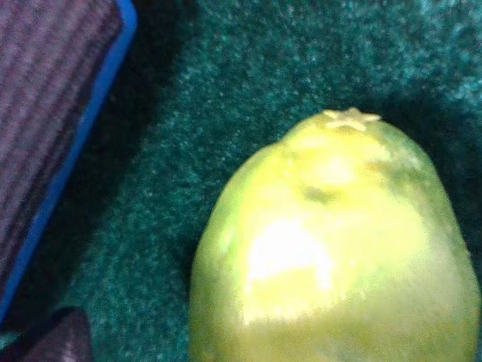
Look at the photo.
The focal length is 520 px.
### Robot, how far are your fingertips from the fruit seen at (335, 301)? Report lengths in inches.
1.2 in

